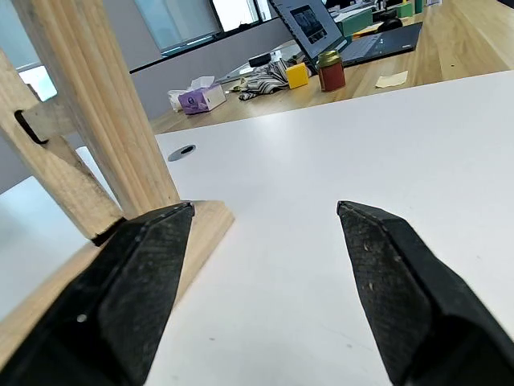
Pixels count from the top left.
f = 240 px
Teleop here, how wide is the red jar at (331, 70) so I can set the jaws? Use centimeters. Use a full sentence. The width of the red jar at (331, 70) is 4.8 centimeters.
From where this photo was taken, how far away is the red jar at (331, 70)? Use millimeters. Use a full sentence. Looking through the camera, the red jar at (331, 70) is about 502 millimeters away.
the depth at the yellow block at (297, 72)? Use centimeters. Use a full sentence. In camera coordinates, the yellow block at (297, 72) has a depth of 64.1 centimeters.
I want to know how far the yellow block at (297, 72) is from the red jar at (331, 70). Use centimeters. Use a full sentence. From the yellow block at (297, 72) to the red jar at (331, 70) it is 16.2 centimeters.
